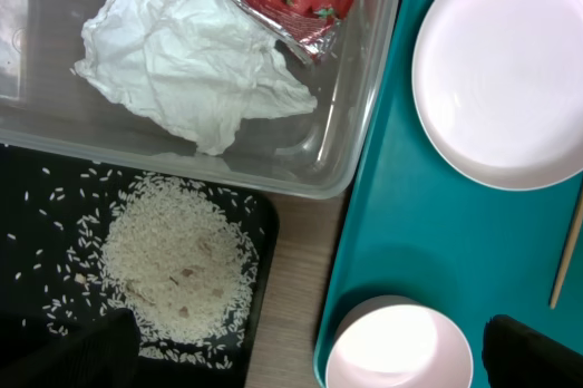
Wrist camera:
Q: Would the hand remain short of the teal tray @ 452,243 following a 90 millimeters forward move along its axis? Write 1 for yes and 0 for no.
A: 1
Q: Would the hand remain short of the red wrapper @ 303,20 following a 440 millimeters forward move along its axis? Write 1 for yes and 0 for no.
A: 0
Q: Can you see if the teal tray @ 452,243 is left of the fingertips? Write 1 for yes and 0 for no.
A: 0
Q: Do the fingers need to come up or go down in the wrist cam's view to aim at the red wrapper @ 303,20?
A: Direction: up.
